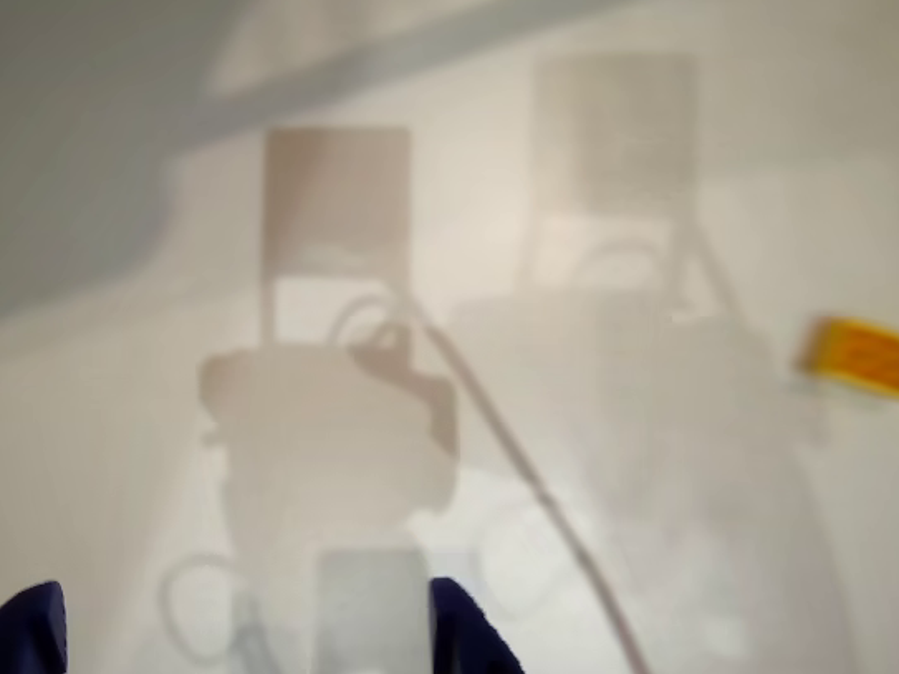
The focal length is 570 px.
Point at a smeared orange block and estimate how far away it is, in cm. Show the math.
Position in the image: (870, 355)
Opposite edges: (854, 387), (873, 323)
Size in the image = sqrt((873 - 854)^2 + (387 - 323)^2) = 67 px
Actual size ≈ 2.1 cm
Distance from the camera = focal length * actual size / size in the image = 570 * 2.1 / 67 = 17.9 cm
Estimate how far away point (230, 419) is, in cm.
22.0
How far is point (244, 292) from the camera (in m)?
0.22
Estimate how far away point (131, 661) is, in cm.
21.9
